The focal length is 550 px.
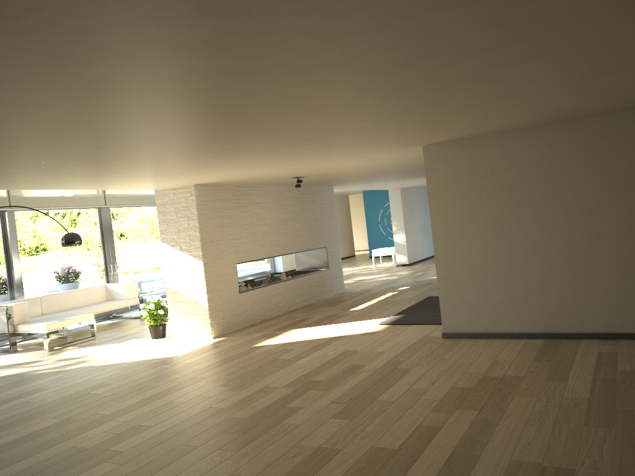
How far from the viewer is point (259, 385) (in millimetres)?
4603

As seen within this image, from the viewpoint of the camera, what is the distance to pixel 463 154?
532 cm

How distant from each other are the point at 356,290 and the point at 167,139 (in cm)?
690

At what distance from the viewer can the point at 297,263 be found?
393 inches

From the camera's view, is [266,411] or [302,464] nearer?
[302,464]

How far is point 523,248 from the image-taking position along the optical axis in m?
5.11

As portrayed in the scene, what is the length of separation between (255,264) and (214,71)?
1285 cm

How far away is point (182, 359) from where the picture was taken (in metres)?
5.91

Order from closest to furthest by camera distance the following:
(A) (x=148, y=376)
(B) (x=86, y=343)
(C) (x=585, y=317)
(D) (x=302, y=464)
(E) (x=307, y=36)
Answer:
(E) (x=307, y=36) < (D) (x=302, y=464) < (C) (x=585, y=317) < (A) (x=148, y=376) < (B) (x=86, y=343)

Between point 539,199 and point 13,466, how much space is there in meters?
4.57

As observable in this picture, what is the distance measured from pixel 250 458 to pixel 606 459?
1.85 m

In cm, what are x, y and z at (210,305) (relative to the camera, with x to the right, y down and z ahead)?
(-134, 94, 691)

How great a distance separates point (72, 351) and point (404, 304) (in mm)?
4522

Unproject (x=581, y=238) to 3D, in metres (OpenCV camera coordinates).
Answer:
(2.34, 0.07, 4.87)

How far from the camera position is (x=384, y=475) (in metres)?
2.75

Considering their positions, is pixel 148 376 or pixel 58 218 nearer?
pixel 148 376

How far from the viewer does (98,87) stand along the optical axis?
230 centimetres

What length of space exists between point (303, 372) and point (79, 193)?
275 inches

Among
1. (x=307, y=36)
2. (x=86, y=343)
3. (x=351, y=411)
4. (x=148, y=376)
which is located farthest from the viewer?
(x=86, y=343)

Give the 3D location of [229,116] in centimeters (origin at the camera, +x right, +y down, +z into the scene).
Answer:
(-50, -65, 314)

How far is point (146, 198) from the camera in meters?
11.5

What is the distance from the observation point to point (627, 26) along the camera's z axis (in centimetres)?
228

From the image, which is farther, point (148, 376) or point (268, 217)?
point (268, 217)
